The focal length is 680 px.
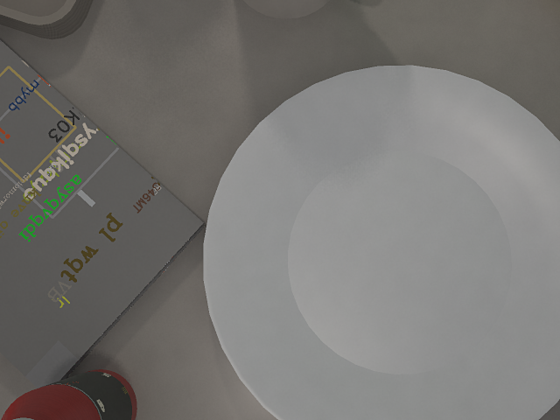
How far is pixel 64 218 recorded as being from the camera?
45.4cm

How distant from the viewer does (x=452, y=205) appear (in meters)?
0.46

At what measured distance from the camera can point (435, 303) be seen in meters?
0.45

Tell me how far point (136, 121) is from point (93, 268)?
107 millimetres

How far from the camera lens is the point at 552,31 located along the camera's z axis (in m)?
0.48

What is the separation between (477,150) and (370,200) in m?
0.08

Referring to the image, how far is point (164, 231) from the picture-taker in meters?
0.45

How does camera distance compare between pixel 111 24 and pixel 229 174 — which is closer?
pixel 229 174

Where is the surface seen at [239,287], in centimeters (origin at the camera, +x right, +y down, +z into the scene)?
(-2.7, 5.1, 44.6)

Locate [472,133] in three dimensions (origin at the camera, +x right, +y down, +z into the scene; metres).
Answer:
(0.130, -0.052, 0.461)

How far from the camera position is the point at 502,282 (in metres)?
0.46

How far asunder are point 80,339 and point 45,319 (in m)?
0.03

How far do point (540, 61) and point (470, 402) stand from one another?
0.24 meters

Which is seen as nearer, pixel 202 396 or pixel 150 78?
pixel 202 396

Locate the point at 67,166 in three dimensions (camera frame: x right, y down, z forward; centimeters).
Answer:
(-14.3, -2.9, 45.9)

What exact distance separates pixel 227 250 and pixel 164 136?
0.312ft

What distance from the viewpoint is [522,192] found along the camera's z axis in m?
0.46

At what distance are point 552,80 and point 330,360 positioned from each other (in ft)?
0.82

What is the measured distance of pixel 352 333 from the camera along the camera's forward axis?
1.480 feet

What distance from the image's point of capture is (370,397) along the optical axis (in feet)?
1.45
